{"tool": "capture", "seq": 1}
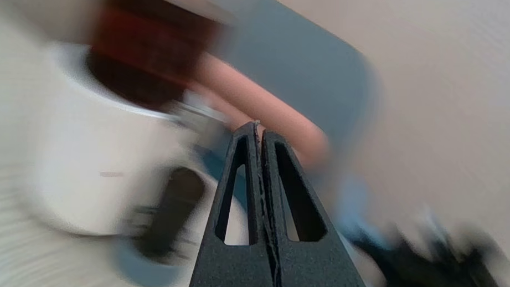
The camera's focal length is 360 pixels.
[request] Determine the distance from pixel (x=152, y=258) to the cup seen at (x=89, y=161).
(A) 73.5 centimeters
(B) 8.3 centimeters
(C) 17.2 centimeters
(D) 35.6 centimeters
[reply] C
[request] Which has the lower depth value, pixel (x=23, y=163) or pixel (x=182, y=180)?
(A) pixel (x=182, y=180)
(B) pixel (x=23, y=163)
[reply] A
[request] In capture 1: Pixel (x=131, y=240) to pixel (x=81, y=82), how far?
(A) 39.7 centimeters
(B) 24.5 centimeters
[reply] B
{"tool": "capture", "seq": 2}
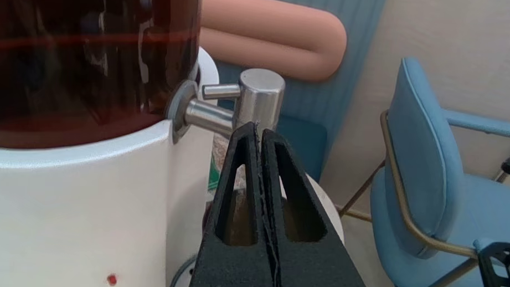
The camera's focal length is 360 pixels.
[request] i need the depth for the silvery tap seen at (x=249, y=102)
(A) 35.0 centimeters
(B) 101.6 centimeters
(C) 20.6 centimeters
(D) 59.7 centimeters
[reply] C
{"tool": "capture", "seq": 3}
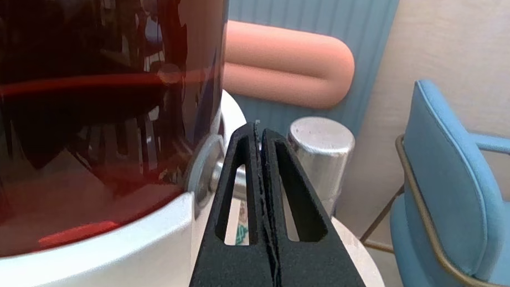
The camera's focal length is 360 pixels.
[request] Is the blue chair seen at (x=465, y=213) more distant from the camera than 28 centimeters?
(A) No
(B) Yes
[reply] B
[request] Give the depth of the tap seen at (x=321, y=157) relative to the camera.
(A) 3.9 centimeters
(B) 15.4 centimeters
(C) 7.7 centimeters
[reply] B
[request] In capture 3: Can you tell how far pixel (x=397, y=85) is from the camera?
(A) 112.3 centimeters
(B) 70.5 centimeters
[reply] A
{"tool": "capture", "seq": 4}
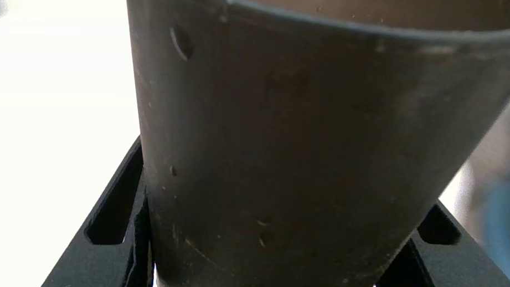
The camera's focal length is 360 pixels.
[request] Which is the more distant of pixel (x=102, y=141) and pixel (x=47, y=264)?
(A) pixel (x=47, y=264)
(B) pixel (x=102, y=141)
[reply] B
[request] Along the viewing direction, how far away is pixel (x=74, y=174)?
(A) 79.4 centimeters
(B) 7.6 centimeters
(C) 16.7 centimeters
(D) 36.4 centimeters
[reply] D
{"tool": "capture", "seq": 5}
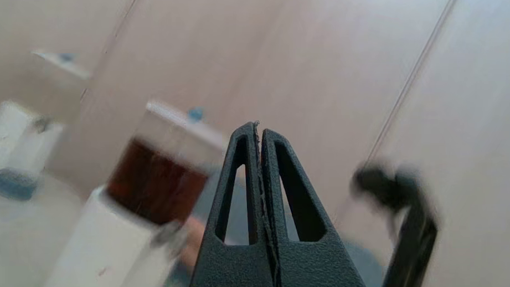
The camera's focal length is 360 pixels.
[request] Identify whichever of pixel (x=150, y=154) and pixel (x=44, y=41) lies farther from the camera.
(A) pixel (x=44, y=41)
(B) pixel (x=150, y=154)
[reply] A
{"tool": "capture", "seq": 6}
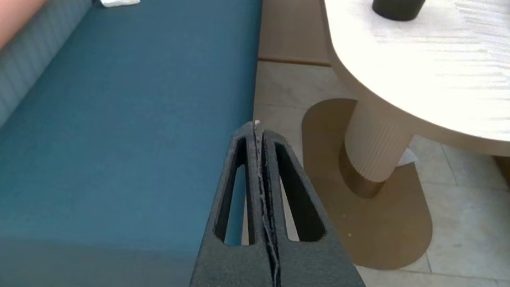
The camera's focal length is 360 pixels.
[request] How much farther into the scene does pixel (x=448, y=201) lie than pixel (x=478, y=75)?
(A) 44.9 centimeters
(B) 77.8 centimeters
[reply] B
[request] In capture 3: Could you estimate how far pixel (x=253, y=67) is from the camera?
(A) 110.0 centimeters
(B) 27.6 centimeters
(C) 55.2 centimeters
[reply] A
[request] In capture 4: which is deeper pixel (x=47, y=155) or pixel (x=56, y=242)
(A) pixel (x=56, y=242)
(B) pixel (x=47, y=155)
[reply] B
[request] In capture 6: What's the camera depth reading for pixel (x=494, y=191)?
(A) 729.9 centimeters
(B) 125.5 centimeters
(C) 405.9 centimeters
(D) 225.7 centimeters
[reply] B
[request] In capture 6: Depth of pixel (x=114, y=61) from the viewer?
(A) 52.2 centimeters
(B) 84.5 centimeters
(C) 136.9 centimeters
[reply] B
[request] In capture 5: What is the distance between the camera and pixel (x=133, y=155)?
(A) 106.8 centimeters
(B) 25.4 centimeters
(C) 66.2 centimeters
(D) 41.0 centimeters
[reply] C
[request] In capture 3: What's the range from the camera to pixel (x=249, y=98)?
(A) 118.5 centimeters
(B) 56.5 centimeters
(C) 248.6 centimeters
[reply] A
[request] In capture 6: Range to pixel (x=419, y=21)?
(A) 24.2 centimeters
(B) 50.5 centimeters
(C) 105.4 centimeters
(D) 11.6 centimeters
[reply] B
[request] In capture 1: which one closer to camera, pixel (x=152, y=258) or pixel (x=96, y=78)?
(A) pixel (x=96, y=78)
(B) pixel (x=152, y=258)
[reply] A
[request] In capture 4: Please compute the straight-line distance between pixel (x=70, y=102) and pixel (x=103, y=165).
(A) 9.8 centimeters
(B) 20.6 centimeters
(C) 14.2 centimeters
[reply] C
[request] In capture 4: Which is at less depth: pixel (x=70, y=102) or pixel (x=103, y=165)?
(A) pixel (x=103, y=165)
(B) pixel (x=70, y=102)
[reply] A
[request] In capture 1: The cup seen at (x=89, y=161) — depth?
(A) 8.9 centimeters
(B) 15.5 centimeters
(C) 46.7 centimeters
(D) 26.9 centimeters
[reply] C
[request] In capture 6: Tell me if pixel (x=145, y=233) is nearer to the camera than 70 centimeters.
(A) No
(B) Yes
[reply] B
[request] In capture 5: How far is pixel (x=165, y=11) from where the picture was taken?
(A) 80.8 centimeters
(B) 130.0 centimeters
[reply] B
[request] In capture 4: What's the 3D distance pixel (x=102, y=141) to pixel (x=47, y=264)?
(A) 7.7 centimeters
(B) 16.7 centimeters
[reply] B
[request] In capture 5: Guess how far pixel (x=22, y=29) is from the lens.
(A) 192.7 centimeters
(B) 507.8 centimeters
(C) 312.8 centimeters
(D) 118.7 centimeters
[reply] D
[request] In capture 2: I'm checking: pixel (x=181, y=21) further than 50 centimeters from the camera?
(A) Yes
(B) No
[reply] B
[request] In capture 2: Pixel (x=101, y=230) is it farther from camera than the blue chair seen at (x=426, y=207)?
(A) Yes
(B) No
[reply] B
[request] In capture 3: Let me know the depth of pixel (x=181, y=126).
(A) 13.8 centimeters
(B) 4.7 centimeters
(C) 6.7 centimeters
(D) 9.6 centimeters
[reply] A
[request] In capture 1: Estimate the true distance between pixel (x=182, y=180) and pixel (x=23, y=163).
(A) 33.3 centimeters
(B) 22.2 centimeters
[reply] A
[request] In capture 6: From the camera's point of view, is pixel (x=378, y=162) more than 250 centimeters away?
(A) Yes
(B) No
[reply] B
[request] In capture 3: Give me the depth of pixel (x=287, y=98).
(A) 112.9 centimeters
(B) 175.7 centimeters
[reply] A
